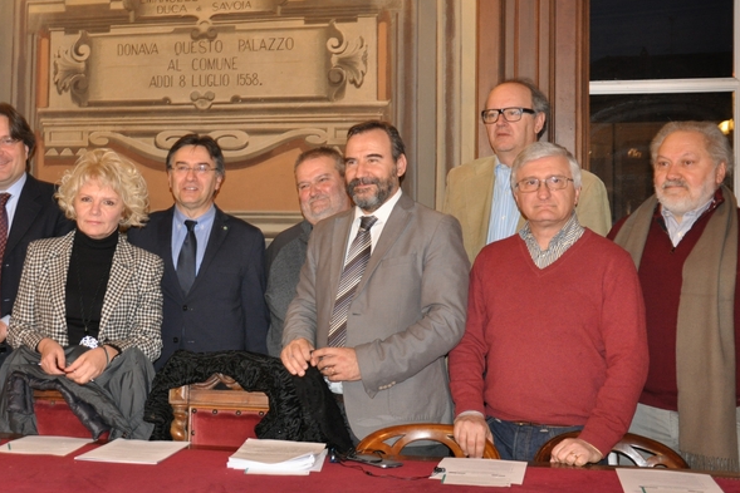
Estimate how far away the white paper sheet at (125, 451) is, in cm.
231.6
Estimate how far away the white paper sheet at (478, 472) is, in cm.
211.5
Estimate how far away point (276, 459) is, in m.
2.176
